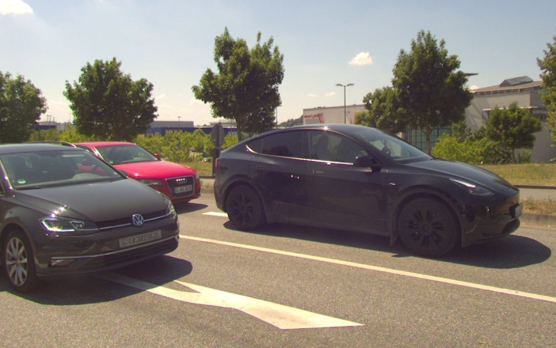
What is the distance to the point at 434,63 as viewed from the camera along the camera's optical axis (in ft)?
92.9

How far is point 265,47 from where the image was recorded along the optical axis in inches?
1143

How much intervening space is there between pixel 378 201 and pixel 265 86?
73.6ft

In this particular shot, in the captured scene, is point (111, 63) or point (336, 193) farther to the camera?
point (111, 63)

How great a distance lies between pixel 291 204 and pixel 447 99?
24.4 m

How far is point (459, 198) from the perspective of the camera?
5.49m

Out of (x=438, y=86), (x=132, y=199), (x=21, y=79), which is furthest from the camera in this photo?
(x=21, y=79)

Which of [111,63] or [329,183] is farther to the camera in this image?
[111,63]

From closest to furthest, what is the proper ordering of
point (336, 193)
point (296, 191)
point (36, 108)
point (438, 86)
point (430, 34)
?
point (336, 193) < point (296, 191) < point (430, 34) < point (438, 86) < point (36, 108)

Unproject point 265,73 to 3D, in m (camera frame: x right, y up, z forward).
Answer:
(-0.75, 5.92, 28.00)

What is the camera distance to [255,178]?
280 inches

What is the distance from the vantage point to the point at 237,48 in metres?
29.0

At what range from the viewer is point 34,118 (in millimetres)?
40648

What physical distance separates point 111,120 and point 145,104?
318cm

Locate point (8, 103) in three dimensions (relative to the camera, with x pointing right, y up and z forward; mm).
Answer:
(-23024, 5860, 39665)

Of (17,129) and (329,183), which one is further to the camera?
(17,129)

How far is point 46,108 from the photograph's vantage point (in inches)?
1628

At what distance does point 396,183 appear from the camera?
5764mm

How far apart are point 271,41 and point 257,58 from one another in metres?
1.40

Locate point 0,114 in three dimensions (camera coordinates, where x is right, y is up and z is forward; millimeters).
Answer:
(-23587, 4872, 39561)

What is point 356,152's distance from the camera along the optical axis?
741 centimetres

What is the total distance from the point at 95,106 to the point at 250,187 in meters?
33.3

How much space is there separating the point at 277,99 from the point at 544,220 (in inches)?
899
